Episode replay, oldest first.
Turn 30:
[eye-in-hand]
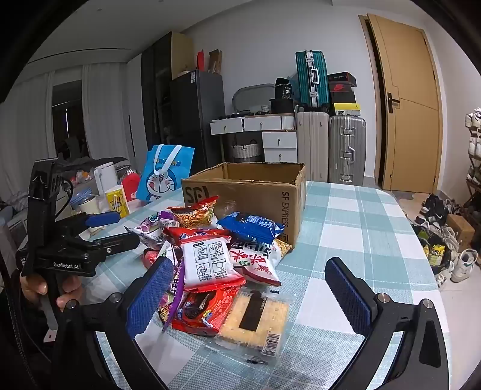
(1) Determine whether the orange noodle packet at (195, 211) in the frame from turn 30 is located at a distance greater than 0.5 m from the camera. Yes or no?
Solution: No.
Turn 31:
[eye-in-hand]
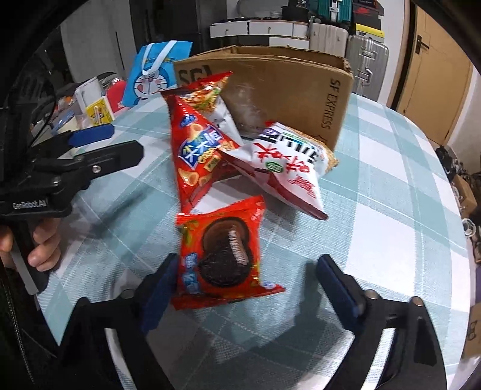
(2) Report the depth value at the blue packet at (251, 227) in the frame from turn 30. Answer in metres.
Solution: About 0.23 m.
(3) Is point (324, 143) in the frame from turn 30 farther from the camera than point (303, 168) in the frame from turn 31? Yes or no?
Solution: Yes.
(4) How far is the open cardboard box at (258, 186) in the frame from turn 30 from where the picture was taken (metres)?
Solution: About 0.27 m.
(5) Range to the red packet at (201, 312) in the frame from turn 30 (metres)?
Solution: About 0.16 m.
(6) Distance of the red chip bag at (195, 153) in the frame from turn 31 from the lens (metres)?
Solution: About 0.15 m.
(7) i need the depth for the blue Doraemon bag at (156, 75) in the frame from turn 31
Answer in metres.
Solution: About 0.48 m.
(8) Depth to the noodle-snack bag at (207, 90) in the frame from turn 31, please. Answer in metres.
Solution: About 0.15 m.
